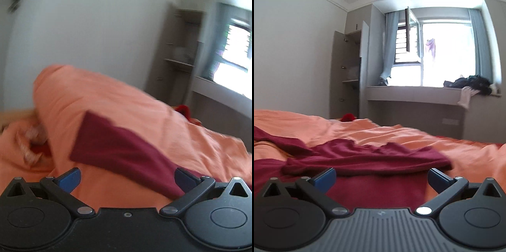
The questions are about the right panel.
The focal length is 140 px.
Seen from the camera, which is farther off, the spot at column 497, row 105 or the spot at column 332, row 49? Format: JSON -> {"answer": "spot at column 332, row 49"}
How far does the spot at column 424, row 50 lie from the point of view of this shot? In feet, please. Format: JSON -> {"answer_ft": 7.3}
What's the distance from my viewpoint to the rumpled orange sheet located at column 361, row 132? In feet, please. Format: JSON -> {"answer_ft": 2.1}
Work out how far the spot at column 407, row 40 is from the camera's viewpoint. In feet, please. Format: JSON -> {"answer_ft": 5.8}
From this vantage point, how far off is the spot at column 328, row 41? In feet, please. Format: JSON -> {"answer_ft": 6.2}
